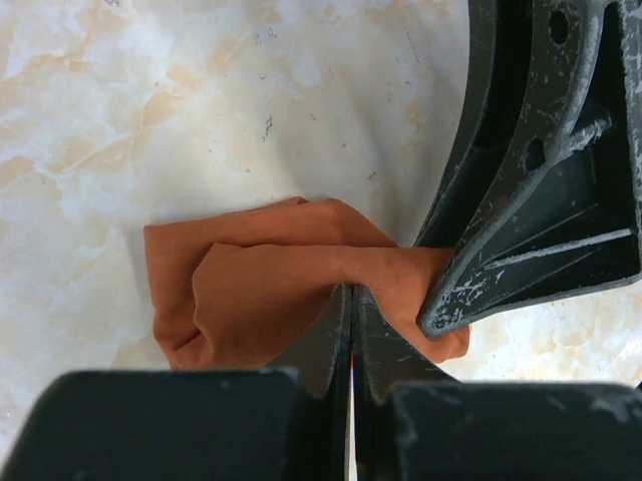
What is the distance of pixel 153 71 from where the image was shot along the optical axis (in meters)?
0.161

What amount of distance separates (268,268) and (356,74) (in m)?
0.102

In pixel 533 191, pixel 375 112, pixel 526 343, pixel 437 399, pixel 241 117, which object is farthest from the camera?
pixel 526 343

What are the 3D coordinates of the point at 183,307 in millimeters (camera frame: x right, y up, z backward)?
(-47, -23, -151)

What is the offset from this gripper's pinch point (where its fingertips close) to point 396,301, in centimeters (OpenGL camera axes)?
(1.6, -0.2, -0.5)

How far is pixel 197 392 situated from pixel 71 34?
16.2 cm

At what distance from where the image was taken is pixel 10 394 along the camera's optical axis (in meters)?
0.139

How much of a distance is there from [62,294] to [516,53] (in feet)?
0.544

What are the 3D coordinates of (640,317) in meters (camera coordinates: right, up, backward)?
(0.202, -0.049, -0.258)

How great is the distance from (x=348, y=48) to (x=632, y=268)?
0.471 ft

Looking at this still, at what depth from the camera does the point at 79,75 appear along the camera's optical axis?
0.500 ft

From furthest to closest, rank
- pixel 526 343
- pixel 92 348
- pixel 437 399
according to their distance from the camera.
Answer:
1. pixel 526 343
2. pixel 92 348
3. pixel 437 399

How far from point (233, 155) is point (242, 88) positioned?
0.028 m

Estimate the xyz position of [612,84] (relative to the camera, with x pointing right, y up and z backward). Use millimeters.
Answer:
(72, 39, -101)

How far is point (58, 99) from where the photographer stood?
15.0 centimetres

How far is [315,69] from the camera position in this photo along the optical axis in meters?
0.186

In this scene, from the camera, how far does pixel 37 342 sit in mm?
143

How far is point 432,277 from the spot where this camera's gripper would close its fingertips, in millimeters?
33

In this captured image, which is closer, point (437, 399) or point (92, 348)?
point (437, 399)

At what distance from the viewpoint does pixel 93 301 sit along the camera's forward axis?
149 millimetres

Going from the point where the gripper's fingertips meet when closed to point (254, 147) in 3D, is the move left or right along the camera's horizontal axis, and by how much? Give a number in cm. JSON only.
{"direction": "left", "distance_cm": 3.7}

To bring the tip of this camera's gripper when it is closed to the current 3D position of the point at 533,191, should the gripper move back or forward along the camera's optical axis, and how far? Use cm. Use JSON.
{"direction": "back", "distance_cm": 2.1}

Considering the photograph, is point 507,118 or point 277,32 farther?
point 277,32

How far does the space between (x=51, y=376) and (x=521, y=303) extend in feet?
0.529

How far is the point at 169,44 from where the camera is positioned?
6.46 inches

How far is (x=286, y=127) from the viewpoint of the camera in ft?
0.587
